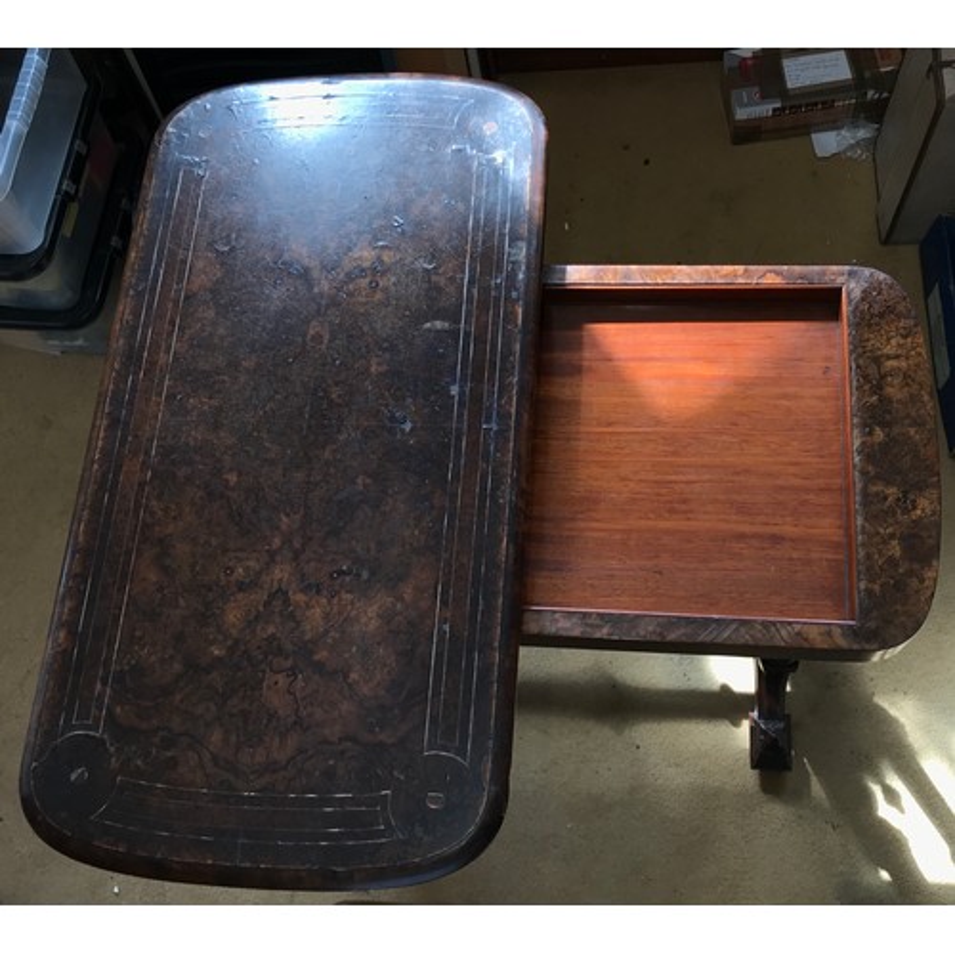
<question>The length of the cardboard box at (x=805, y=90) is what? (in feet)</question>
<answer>About 1.0 ft</answer>
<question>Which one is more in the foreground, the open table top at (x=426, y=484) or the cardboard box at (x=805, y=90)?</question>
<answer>The open table top</answer>
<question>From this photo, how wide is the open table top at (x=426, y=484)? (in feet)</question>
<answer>About 3.1 ft</answer>
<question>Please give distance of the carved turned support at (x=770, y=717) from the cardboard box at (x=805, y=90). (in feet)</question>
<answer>About 3.6 ft</answer>
